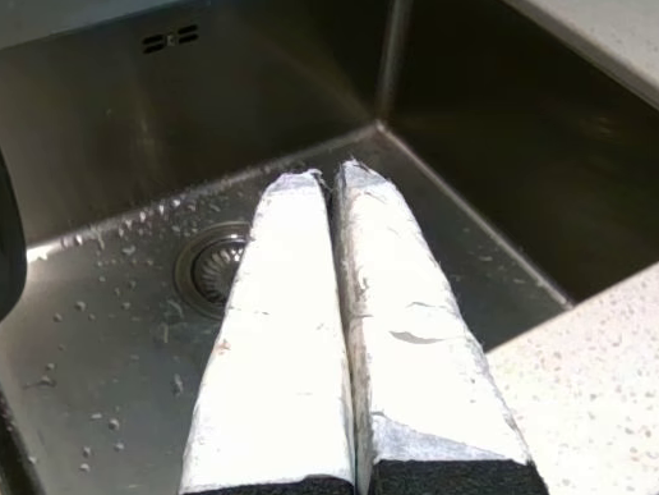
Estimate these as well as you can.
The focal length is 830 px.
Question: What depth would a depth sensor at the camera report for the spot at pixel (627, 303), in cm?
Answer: approximately 46.4 cm

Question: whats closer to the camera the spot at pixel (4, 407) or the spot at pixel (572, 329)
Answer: the spot at pixel (572, 329)

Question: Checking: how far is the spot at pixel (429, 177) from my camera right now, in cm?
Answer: approximately 84.6 cm

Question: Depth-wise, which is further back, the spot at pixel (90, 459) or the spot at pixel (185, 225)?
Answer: the spot at pixel (185, 225)

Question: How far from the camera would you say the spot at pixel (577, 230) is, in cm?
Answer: approximately 71.8 cm

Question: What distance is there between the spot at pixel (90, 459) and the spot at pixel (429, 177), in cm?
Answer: approximately 43.2 cm

